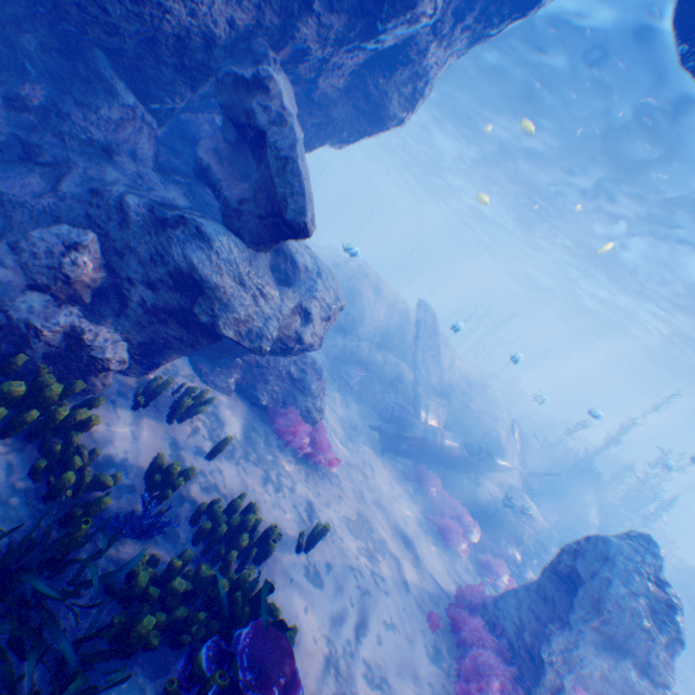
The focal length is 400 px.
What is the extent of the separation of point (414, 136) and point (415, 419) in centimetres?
2665

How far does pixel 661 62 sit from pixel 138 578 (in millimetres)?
16134

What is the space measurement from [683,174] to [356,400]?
13.7 m

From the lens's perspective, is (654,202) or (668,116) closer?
(668,116)

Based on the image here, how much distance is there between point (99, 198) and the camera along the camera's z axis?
5.75 meters

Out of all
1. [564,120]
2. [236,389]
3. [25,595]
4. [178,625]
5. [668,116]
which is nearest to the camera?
[25,595]

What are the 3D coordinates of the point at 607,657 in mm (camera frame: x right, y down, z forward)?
(4192, 5020, 6458)

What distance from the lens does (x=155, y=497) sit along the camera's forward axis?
5.24 metres

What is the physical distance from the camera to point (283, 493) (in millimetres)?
7343

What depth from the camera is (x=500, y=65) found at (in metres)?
16.3

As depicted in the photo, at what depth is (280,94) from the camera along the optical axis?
5.98 meters

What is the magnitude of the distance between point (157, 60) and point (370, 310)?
1403 cm

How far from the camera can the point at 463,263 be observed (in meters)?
77.7

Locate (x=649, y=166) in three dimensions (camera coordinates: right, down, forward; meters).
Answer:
(10.91, -6.53, 14.98)

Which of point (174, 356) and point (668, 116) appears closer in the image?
point (174, 356)

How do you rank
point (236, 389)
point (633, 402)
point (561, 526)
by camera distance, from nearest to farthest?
point (236, 389)
point (561, 526)
point (633, 402)

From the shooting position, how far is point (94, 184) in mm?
5872

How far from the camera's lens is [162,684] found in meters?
3.76

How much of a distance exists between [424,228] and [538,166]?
5735 centimetres

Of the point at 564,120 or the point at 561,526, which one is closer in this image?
the point at 564,120

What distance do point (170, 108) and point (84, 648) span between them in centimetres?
763

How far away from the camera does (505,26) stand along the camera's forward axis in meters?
8.36

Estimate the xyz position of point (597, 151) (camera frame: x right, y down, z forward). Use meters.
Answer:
(9.96, -7.82, 16.50)
